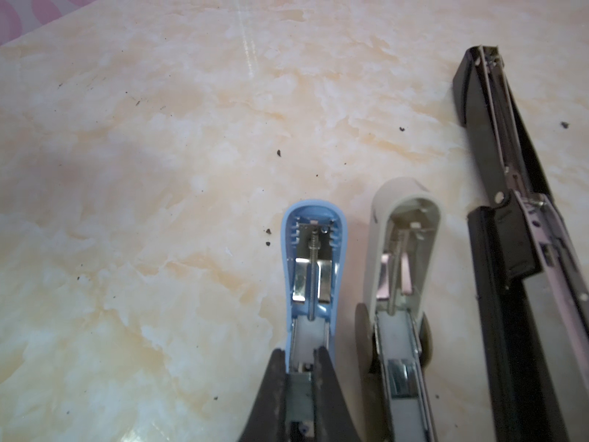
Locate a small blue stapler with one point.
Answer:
[313,245]

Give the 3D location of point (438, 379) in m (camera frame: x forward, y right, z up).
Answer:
(0.115, 0.068, -0.069)

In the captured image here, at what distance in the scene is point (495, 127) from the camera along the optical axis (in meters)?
0.15

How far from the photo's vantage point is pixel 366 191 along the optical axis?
0.17m

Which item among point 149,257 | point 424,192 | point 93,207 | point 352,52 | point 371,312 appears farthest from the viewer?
point 352,52

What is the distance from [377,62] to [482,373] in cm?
24.7

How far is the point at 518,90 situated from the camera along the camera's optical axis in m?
0.21

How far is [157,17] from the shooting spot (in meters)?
0.31

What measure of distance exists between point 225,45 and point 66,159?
184 mm

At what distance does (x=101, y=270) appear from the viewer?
15.1cm

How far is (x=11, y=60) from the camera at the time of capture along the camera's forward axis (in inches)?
10.85

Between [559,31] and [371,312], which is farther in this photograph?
[559,31]

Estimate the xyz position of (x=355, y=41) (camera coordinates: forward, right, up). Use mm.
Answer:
(262, 64, 178)

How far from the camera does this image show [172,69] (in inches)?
9.95

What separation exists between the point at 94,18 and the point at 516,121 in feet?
1.52

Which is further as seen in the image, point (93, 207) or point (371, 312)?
point (93, 207)

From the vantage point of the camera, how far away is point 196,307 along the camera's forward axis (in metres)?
0.14

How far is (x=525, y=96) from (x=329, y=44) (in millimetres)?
184
